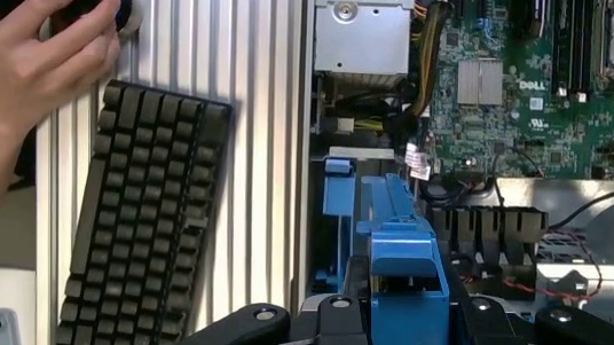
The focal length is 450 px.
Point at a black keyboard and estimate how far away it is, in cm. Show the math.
Pixel: (146, 214)
Edge pixels: (75, 240), (196, 264)
Size in pixels = sqrt((196 - 75)^2 + (264 - 240)^2) = 123 px
Physical size ≈ 12.1 cm
Depth = focal length * physical size / size in pixels = 450 * 12.1 / 123 = 44.3 cm
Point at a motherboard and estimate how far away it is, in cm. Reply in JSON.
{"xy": [593, 88], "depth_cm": 45.2}
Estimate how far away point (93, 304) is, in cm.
44.2
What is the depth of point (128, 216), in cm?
43.6
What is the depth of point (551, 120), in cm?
45.5
